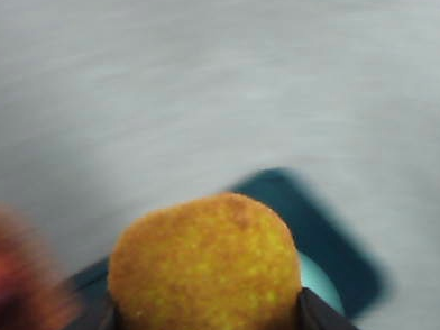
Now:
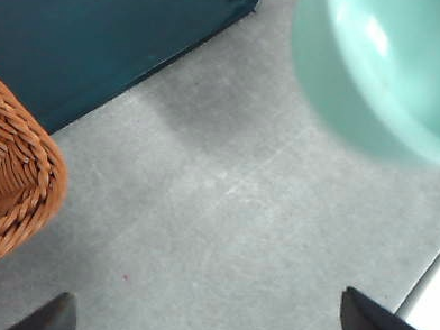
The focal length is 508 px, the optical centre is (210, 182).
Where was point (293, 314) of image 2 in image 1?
out of view
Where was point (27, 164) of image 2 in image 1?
out of view
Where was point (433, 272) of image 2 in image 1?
out of view
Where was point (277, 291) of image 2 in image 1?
out of view
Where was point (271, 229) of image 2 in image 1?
out of view
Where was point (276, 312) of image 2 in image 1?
out of view
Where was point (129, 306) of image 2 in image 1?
out of view
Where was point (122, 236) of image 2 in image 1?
out of view
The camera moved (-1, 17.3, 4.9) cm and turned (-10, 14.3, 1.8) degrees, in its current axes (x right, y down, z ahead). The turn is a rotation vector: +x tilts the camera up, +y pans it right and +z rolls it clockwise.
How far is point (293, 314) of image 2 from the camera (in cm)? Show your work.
Match in image 1: out of view, so can't triangulate
Estimated depth ≈ 34.6 cm
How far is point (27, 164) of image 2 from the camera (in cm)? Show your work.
Match in image 1: out of view, so can't triangulate
Estimated depth ≈ 26.5 cm
